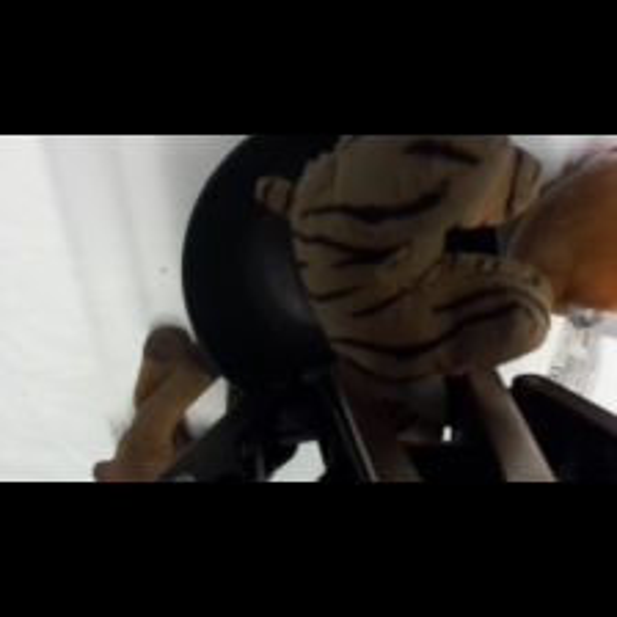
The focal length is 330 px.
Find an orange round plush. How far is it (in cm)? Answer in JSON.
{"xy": [571, 235], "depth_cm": 18.5}
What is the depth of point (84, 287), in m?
0.229
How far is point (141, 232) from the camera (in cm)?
22.2
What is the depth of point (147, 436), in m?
0.215
